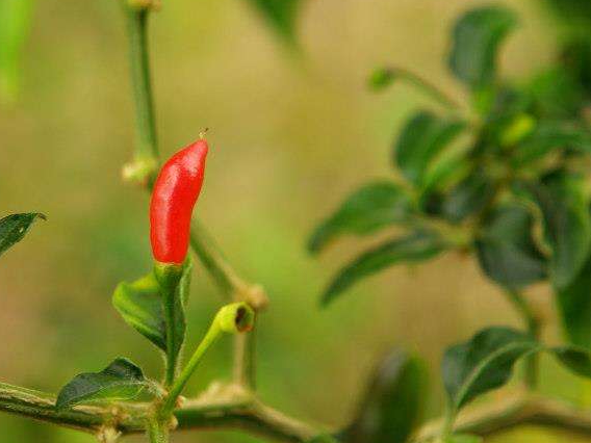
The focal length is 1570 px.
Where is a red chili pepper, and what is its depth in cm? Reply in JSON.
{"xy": [176, 202], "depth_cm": 27.8}
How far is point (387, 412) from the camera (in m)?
0.224
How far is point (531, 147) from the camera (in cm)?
37.2
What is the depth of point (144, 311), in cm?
29.8
